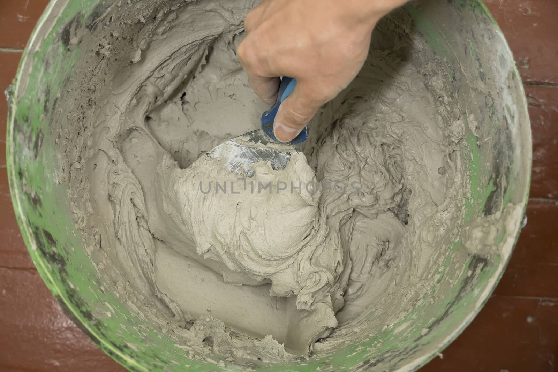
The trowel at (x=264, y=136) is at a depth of 15 inches.
